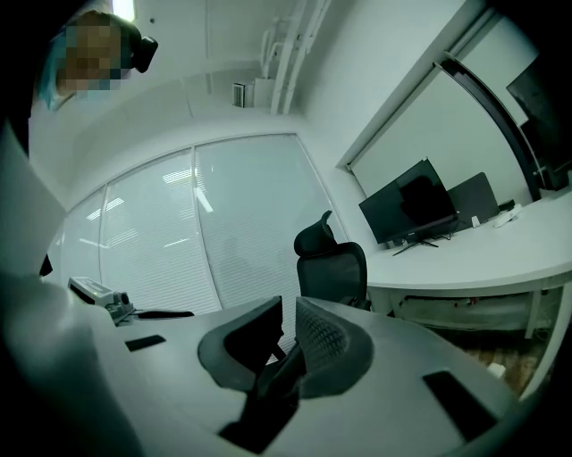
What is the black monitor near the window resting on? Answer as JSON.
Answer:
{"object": "monitor", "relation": "on", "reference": "white desk"}
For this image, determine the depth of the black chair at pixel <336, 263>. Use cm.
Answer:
52 cm
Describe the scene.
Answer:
This is a fisheye view of a white-walled room with large glass panels and pipes near the ceiling. A desk along the right side holds some electronics, and there is seating in the middle of the room. A person with a blurred face is at the upper left, and black gripper jaws are in the foreground.
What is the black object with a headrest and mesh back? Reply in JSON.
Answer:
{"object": "office chair"}
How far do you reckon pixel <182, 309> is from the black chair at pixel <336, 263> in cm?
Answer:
112 cm
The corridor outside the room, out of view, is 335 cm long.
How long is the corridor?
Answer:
335 cm
